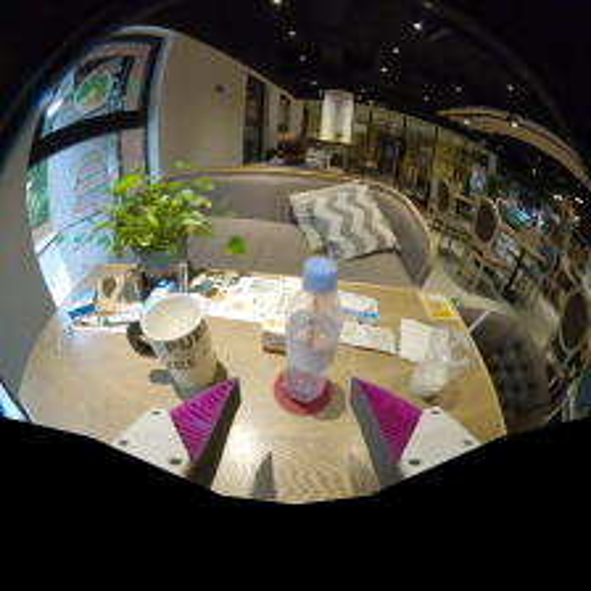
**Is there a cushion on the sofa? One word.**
Yes

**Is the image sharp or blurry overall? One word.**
Blurry

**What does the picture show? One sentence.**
A two-jawed gripper faces a wooden café table holding a mug, a bottle, a potted plant and a clear cup, with a sofa behind it.

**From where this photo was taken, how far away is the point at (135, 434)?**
approx. 0.065 meters

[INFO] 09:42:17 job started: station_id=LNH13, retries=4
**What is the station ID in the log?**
The station ID is LNH13.

